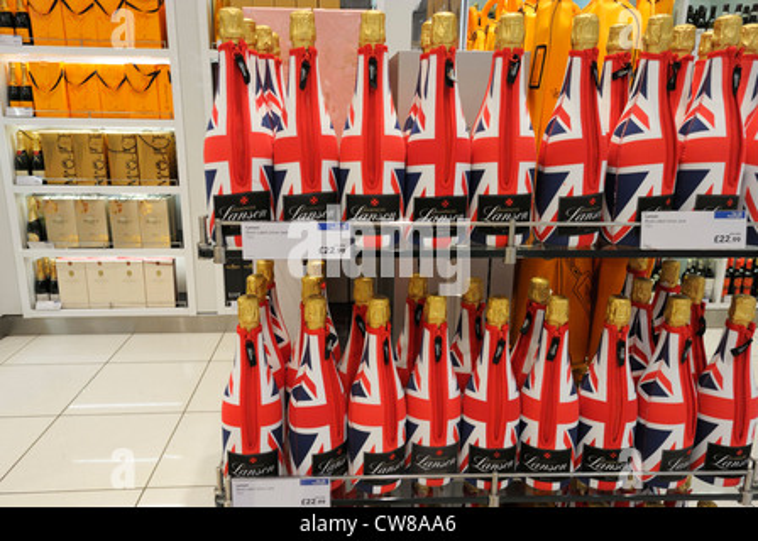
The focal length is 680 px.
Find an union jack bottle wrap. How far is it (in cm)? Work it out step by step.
Pixel: (237, 129)
Endpoints: (234, 9), (239, 245)
Span in the image = sqrt((239 - 234)**2 + (245 - 9)**2) = 236 px
Physical span ~ 33.0 cm
Distance = focal length * physical span / span in the image = 680 * 33.0 / 236 = 95.1 cm
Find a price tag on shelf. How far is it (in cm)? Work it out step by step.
Pixel: (694, 230)
Endpoints: (642, 230), (747, 230)
Span in the image = 747 - 642 = 105 px
Physical span ~ 14.6 cm
Distance = focal length * physical span / span in the image = 680 * 14.6 / 105 = 94.6 cm
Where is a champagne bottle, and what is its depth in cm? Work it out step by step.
Pixel: (378, 406)
Endpoints: (376, 492), (378, 296)
Span in the image = sqrt((378 - 376)**2 + (492 - 296)**2) = 196 px
Physical span ~ 30.7 cm
Distance = focal length * physical span / span in the image = 680 * 30.7 / 196 = 106.5 cm
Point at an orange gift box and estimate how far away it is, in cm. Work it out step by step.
Pixel: (49, 88)
Endpoints: (43, 63), (54, 115)
Span in the image = sqrt((54 - 43)**2 + (115 - 63)**2) = 53 px
Physical span ~ 19.9 cm
Distance = focal length * physical span / span in the image = 680 * 19.9 / 53 = 255.3 cm
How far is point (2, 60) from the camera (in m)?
2.52
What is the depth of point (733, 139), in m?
0.95
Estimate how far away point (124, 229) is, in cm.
268.6
